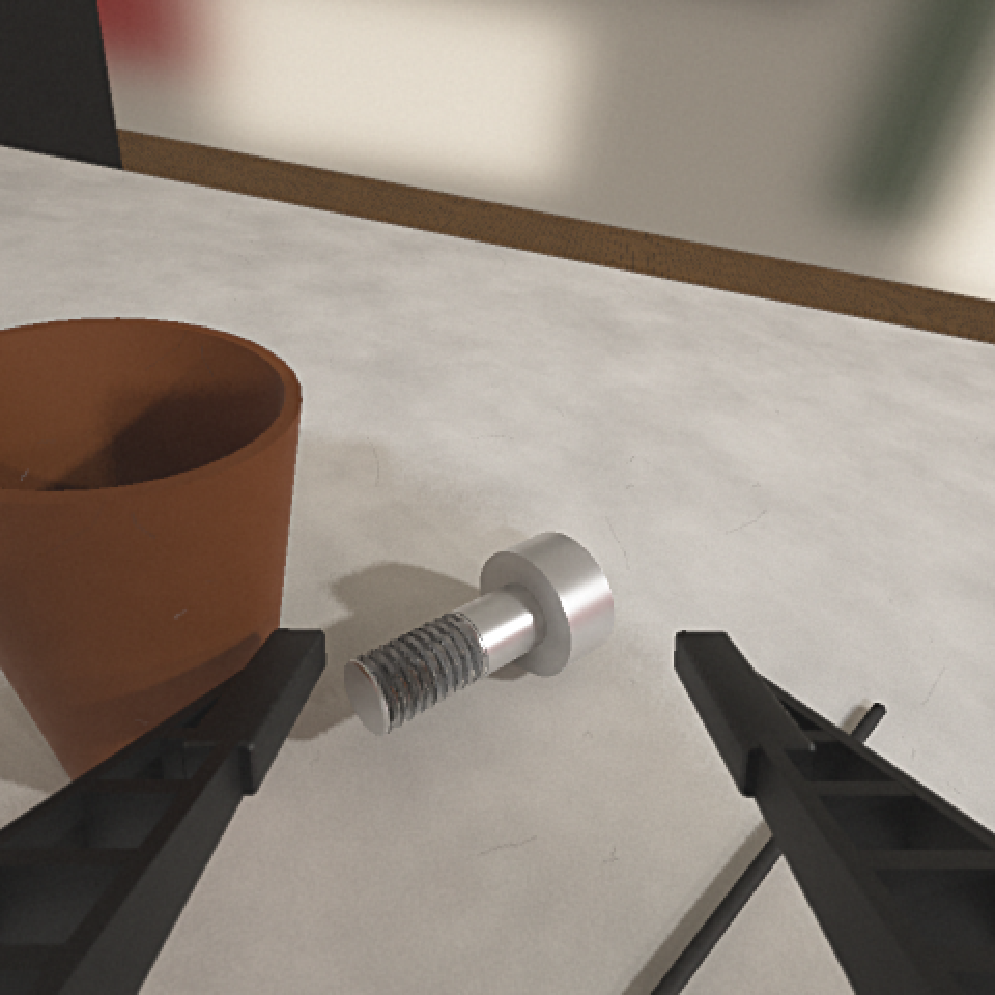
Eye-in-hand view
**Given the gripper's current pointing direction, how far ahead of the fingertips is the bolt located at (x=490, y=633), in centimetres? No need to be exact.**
Looks like 4 cm.

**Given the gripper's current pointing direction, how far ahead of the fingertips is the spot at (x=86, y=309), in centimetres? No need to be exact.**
Looks like 24 cm.

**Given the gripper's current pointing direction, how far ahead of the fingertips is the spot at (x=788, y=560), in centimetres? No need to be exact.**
Looks like 13 cm.

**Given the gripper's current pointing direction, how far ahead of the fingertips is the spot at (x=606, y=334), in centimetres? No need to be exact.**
Looks like 33 cm.

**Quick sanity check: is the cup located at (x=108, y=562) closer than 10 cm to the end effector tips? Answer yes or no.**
yes

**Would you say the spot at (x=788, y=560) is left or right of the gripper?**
Right for the spot at (x=788, y=560).

